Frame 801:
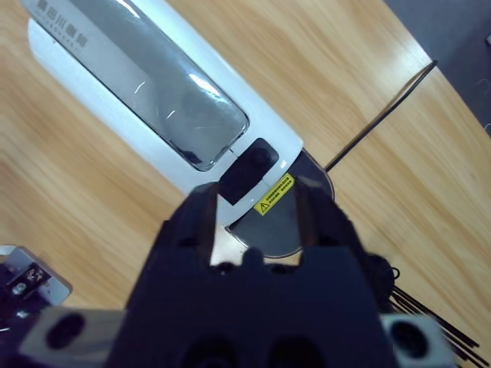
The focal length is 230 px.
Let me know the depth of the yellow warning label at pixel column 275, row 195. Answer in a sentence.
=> The distance between the lens and the yellow warning label at pixel column 275, row 195 is 8.3 inches.
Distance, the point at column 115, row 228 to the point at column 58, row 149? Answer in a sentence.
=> Between the point at column 115, row 228 and the point at column 58, row 149, the distance is 5.8 inches.
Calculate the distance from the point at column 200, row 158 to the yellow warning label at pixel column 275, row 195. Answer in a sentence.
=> The yellow warning label at pixel column 275, row 195 lies at a distance from the point at column 200, row 158 of about 3.4 inches.
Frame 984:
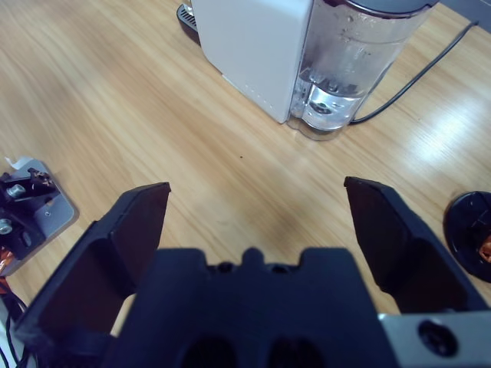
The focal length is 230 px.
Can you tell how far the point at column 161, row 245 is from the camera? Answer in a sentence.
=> Relative to the camera, the point at column 161, row 245 sits at a depth of 10.3 inches.
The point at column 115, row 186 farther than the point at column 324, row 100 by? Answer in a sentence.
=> The camera's distance to the point at column 115, row 186 is greater than its distance to the point at column 324, row 100 by 1.7 inches.
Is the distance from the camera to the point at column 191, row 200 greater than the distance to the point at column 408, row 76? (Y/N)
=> N
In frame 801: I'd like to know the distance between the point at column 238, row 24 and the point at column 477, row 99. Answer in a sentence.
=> The straight-line distance between the point at column 238, row 24 and the point at column 477, row 99 is 60.2 inches.
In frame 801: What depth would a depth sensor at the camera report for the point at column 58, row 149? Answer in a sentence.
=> The z-distance from the camera to the point at column 58, row 149 is 13.5 inches.
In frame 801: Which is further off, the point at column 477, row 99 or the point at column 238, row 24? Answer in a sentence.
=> Between the point at column 477, row 99 and the point at column 238, row 24, the object deeper in the scene is the point at column 477, row 99.
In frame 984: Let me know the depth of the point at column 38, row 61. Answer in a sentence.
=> Seen from the camera, the point at column 38, row 61 lies at a depth of 14.2 inches.
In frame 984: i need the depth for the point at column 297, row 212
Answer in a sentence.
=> The camera is separated from the point at column 297, row 212 by 10.9 inches.
